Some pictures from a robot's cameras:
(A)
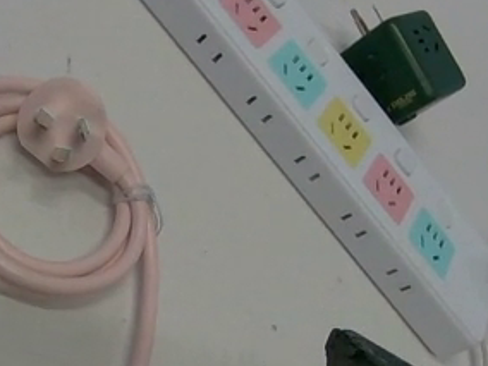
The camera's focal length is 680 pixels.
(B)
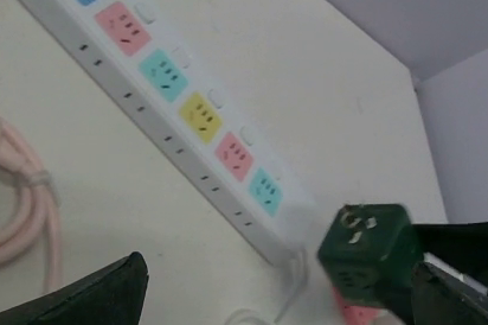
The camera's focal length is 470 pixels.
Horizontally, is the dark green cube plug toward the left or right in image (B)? Right
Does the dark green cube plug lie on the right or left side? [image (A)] Right
